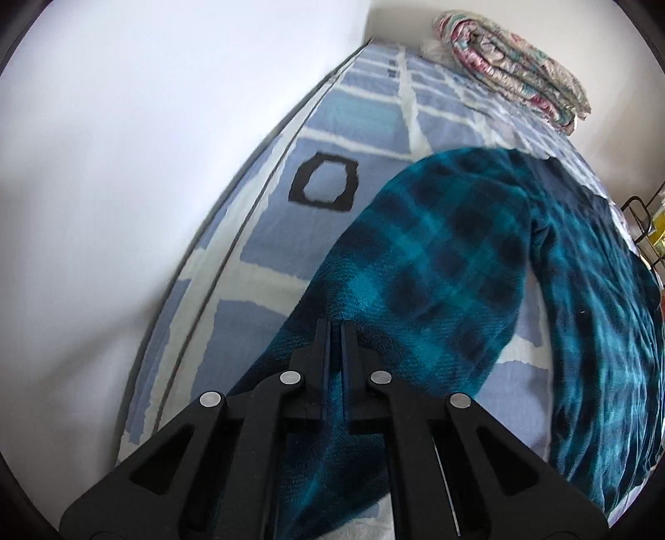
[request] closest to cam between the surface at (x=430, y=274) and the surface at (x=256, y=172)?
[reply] the surface at (x=430, y=274)
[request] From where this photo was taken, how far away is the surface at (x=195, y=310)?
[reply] 14.4 centimetres
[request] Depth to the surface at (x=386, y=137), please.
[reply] 27.6 centimetres
